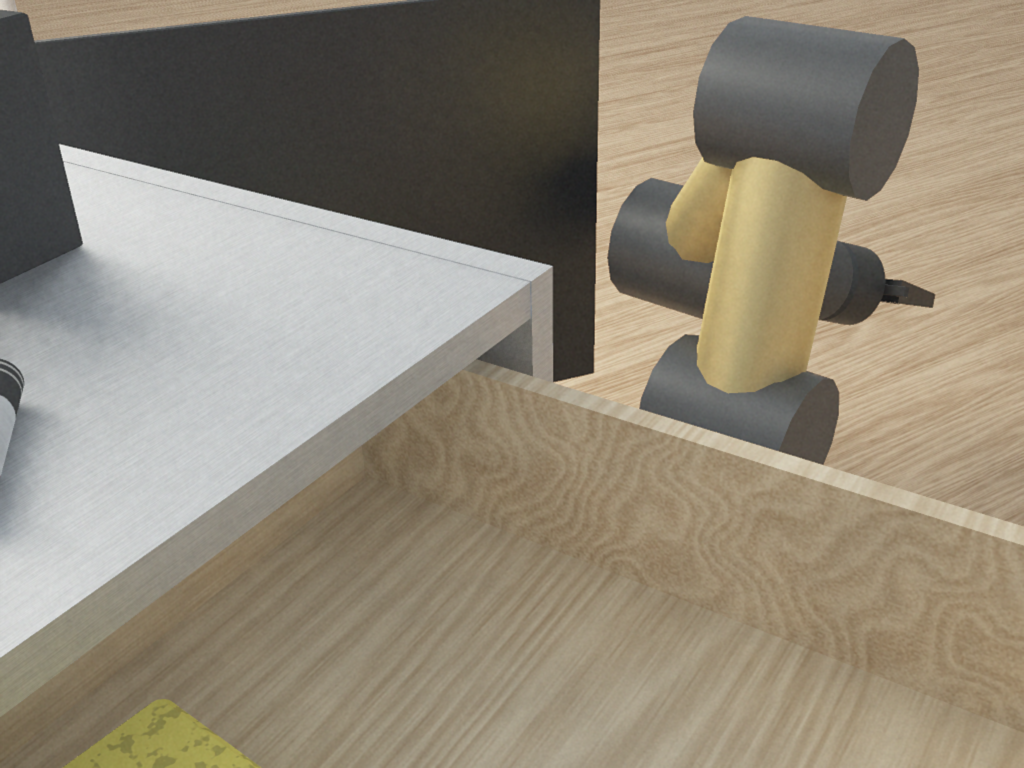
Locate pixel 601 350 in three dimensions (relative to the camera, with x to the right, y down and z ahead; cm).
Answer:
(10.4, -3.9, 128.7)

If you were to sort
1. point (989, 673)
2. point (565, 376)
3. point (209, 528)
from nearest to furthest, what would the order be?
point (209, 528), point (989, 673), point (565, 376)

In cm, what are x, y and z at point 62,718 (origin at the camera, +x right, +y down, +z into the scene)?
(-12.9, 9.6, 31.9)

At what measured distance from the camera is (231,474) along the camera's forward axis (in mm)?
266

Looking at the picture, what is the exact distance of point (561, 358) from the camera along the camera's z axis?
1.038 meters

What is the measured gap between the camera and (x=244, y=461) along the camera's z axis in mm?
270

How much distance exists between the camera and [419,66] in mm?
854

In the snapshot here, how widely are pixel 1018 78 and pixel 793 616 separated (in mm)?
2176

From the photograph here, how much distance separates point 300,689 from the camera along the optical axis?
0.326m

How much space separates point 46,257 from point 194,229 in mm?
51

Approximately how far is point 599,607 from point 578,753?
0.193ft

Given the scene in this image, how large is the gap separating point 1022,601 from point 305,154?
677 millimetres

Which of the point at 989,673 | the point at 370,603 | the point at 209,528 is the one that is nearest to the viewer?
the point at 209,528

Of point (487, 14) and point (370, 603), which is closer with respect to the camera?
point (370, 603)

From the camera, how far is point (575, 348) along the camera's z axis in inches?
40.88

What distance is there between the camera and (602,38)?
254.0 centimetres

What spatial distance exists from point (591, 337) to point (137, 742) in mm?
805

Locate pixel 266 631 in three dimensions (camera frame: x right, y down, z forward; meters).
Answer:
(-0.077, 0.078, 0.347)

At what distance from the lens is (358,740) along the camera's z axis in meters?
0.309

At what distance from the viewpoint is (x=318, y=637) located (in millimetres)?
345

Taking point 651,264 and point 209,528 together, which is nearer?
point 209,528

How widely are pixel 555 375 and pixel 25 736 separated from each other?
2.502 feet
